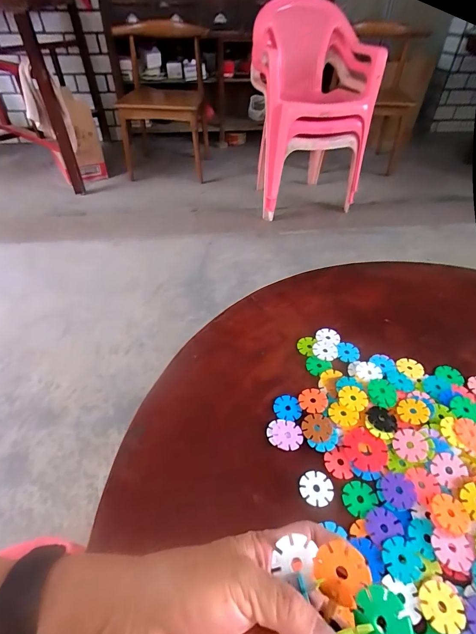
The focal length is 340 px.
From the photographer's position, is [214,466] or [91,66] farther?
[91,66]

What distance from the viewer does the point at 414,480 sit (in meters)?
0.330

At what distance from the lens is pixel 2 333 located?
119.8cm

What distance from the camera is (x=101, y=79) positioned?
6.676 ft

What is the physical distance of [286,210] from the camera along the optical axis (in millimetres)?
1712

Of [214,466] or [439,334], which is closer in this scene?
[214,466]

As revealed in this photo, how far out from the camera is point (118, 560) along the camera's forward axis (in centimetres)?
20.6

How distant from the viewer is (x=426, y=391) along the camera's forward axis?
1.317ft

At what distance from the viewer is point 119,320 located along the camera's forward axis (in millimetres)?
1228

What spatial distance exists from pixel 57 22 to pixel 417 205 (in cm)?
203.1

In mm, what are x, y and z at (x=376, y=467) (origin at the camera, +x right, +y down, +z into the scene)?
(137, 149, 338)

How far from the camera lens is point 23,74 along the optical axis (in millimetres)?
1430

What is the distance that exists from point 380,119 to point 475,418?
7.187ft

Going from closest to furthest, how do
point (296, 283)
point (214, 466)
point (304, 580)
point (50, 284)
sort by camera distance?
point (304, 580) < point (214, 466) < point (296, 283) < point (50, 284)

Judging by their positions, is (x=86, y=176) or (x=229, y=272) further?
(x=86, y=176)

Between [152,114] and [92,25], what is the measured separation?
60.4cm

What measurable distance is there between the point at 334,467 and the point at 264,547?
15.3 cm

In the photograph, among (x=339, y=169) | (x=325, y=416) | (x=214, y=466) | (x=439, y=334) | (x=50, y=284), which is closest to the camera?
(x=214, y=466)

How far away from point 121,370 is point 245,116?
187.3cm

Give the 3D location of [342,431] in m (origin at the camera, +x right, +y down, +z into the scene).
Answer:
(0.111, 0.122, 0.364)

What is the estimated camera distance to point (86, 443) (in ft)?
2.981

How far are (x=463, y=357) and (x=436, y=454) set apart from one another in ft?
0.547

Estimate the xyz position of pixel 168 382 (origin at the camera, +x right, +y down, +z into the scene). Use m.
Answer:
(-0.084, 0.079, 0.408)
